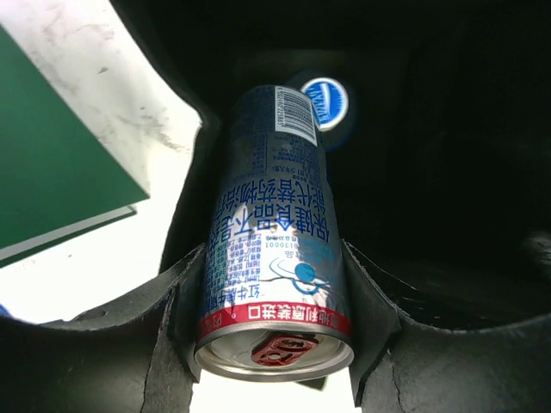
Camera distance of the spot at pixel <356, 352>? Use centimeters.
about 10.5 centimeters

Which of these two is further from the camera: the spot at pixel <337, 67>, the spot at pixel <11, 141>?
the spot at pixel <337, 67>

The spot at pixel <80, 33> — depth? Use centimeters.
about 38.7 centimeters

Distance from the spot at pixel <282, 137> to the spot at pixel <80, 33>? Use centimeters.
about 38.0 centimeters

What is the depth value of the spot at pixel <292, 205>? Use centimeters.
about 11.7 centimeters

